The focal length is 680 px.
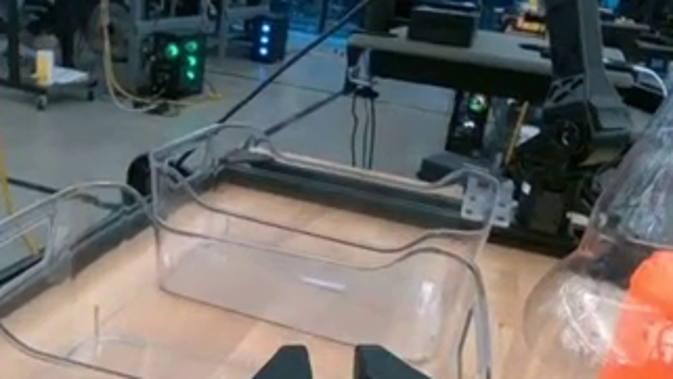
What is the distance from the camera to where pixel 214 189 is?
76.1 centimetres

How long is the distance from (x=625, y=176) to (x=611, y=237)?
19 mm

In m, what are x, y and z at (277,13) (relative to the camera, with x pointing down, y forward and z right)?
(-1.361, 5.415, -0.472)

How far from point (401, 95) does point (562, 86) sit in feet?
2.093

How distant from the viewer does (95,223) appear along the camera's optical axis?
1.905 feet

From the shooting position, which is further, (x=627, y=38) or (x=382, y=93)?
(x=627, y=38)

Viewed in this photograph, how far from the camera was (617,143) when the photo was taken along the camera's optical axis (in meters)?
0.694

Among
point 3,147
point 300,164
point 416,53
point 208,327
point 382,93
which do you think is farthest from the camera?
point 3,147

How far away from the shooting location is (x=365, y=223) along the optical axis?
2.433 ft

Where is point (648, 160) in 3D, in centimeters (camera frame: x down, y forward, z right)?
(-0.8, 20.6, 8.9)

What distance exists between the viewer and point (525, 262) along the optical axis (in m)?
0.703

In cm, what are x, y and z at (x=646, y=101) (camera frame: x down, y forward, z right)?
(-13.6, 114.4, 48.7)

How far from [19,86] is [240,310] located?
4.403 metres

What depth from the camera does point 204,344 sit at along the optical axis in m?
0.459

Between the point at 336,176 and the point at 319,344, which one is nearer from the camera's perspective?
the point at 319,344

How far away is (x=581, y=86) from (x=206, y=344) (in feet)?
1.472

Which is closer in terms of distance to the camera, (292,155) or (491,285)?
(491,285)

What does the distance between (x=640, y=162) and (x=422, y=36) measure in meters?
1.045

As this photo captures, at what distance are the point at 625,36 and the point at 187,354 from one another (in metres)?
3.400

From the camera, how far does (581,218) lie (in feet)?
2.435

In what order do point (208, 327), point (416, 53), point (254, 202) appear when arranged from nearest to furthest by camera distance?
point (208, 327) → point (254, 202) → point (416, 53)

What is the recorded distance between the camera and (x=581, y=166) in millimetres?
708

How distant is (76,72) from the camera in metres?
4.469
